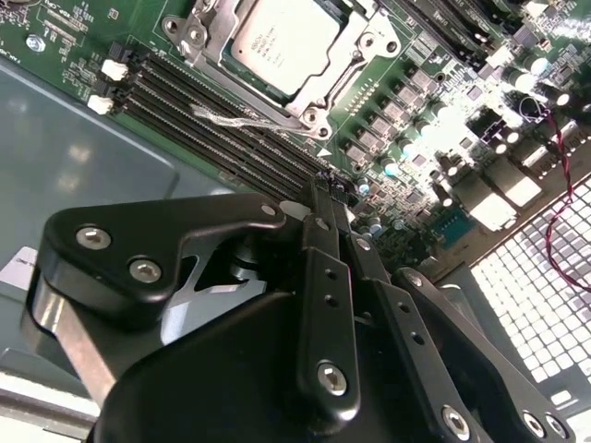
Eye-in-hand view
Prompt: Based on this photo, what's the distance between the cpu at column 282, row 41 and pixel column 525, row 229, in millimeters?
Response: Approximately 166 millimeters

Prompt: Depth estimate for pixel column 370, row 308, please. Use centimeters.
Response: Approximately 9.5 centimeters

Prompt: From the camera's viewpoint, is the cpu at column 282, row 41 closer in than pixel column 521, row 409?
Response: No

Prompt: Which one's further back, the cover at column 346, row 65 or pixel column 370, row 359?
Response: The cover at column 346, row 65

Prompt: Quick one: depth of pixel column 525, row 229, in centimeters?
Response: Approximately 20.3 centimeters

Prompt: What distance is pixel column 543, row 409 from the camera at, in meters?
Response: Approximately 0.081 meters

